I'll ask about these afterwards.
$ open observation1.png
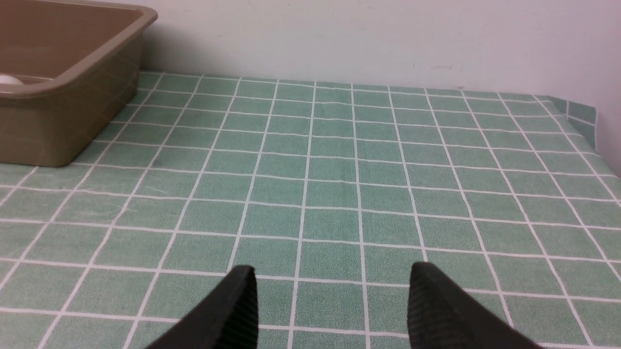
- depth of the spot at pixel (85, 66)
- ~365 mm.
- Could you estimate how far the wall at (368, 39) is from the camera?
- ~548 mm.
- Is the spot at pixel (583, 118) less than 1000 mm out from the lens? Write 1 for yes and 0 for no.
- 1
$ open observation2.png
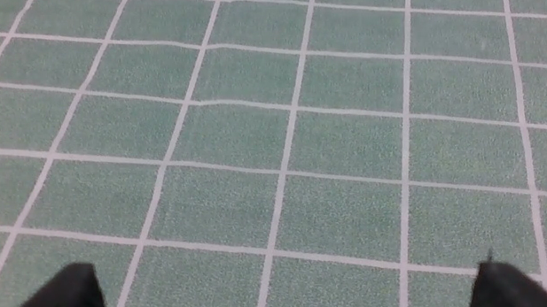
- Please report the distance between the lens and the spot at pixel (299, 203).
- ~305 mm.
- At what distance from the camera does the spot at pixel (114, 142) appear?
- ~329 mm.
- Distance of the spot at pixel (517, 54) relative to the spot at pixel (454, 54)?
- ~28 mm.
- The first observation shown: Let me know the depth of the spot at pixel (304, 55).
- ~565 mm.
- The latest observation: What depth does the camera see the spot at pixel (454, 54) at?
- ~365 mm.
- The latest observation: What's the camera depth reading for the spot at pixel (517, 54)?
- ~364 mm.
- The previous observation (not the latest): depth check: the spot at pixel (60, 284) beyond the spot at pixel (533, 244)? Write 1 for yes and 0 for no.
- 0
